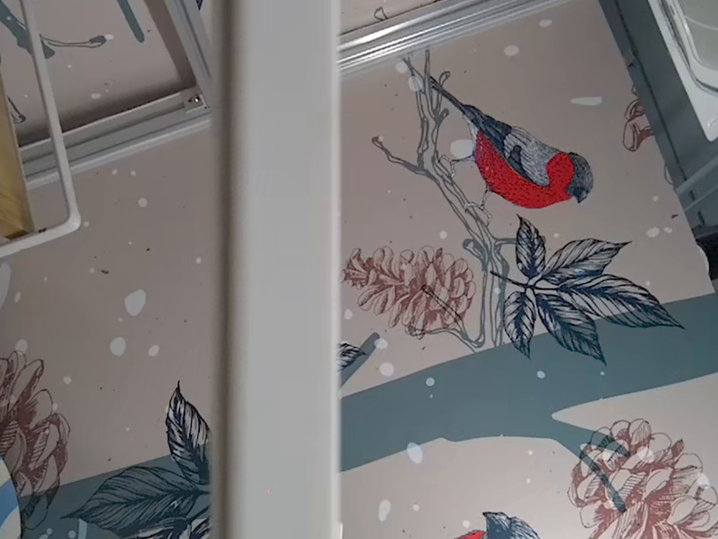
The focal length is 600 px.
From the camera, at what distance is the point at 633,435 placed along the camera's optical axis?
75.7cm

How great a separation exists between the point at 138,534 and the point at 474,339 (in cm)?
49.3

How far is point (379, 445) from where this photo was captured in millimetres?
752

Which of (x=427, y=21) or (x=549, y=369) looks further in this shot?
(x=427, y=21)

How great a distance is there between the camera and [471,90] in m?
0.87

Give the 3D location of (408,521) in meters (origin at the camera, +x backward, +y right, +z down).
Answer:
(-0.729, 0.057, 0.292)

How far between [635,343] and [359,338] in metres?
0.33

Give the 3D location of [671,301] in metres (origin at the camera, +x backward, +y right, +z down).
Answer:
(-0.799, 0.370, 0.044)

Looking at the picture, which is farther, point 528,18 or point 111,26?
point 528,18

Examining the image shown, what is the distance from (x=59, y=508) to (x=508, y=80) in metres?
0.80

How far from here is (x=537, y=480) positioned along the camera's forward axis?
0.74 m

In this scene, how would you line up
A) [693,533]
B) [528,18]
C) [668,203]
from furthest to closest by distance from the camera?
[528,18] > [668,203] > [693,533]

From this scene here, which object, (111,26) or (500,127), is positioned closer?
(111,26)

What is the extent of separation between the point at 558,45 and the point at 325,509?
2.991ft

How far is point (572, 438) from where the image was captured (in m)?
0.76

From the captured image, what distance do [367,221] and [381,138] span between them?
0.11 metres

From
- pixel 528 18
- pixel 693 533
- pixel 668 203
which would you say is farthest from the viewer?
pixel 528 18

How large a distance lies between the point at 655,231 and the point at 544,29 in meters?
0.29

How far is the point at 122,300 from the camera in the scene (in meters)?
0.80

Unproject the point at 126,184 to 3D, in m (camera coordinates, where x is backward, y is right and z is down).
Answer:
(-0.842, -0.335, -0.112)

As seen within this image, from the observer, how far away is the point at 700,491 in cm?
74.1

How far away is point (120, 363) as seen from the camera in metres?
0.78

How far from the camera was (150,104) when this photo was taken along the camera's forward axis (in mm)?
842
